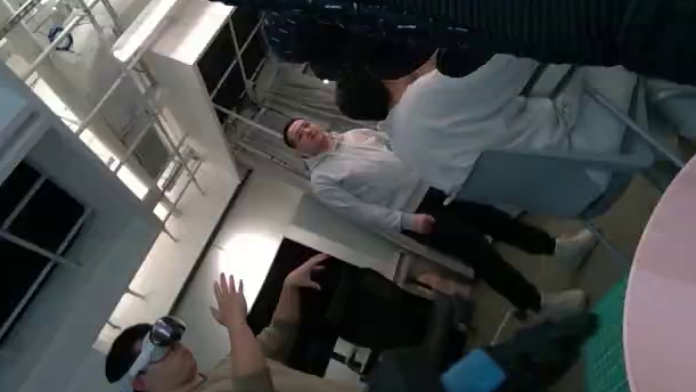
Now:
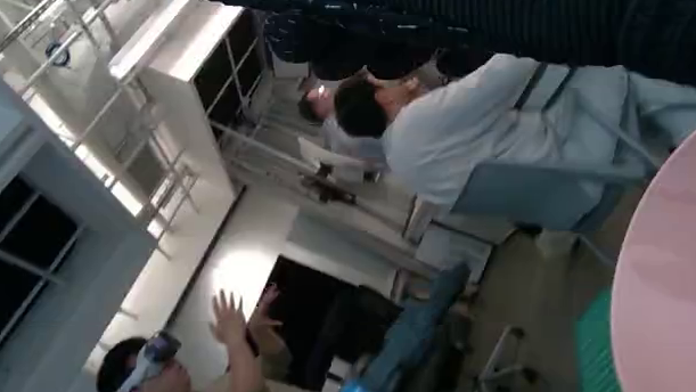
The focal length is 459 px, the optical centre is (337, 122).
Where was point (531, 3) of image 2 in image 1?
on the gripper
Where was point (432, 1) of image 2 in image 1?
on the gripper
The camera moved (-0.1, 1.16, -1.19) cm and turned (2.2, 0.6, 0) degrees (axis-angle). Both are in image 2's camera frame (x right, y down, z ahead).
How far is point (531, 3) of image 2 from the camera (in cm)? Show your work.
Same point in image 1: it moves with the camera, so can't triangulate
Estimated depth ≈ 6.1 cm
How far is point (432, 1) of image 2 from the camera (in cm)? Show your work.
Same point in image 1: it moves with the camera, so can't triangulate
Estimated depth ≈ 6.6 cm
